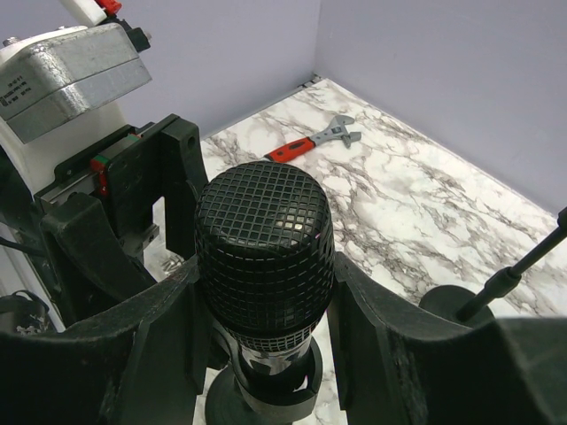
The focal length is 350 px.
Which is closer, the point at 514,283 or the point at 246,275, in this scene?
the point at 246,275

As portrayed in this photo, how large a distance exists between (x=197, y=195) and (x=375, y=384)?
159 millimetres

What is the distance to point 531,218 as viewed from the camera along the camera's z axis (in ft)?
2.077

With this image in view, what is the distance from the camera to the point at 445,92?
0.684 m

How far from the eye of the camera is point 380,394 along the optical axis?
75 mm

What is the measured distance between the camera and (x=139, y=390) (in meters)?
0.074

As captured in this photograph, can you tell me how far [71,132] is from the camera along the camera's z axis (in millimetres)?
155

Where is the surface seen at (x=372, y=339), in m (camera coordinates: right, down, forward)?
(0.020, 0.029, 0.080)

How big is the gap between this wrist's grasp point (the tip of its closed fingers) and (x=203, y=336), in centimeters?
4.1

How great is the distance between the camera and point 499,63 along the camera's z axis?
1.916 feet

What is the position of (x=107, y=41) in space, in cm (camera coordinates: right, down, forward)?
(-6.6, -6.4, 12.7)

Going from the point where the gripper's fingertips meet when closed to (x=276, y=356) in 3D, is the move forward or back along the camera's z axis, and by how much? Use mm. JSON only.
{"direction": "back", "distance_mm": 21}

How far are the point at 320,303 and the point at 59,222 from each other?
105mm

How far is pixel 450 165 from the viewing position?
2.319 ft

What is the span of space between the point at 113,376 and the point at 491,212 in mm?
707

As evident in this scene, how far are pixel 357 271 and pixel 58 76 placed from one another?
119mm

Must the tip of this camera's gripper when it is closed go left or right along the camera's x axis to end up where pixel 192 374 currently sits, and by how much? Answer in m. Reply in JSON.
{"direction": "left", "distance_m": 0.025}

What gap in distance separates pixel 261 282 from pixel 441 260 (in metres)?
0.547

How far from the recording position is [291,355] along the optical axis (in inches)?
5.39

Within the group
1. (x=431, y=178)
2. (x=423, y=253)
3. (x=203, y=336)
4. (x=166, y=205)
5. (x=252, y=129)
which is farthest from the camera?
(x=252, y=129)

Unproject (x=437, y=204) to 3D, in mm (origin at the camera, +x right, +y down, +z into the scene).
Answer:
(280, -19, 641)

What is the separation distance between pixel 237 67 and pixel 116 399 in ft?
2.456

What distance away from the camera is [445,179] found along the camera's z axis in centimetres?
68.3

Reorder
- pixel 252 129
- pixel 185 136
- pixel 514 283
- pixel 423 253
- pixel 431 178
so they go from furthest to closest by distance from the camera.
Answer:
pixel 252 129, pixel 431 178, pixel 423 253, pixel 514 283, pixel 185 136

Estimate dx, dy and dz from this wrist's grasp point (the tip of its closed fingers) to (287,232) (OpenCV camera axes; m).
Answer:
(0.006, -0.015, -0.061)

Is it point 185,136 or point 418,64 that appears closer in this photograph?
point 185,136

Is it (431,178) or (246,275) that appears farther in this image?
(431,178)
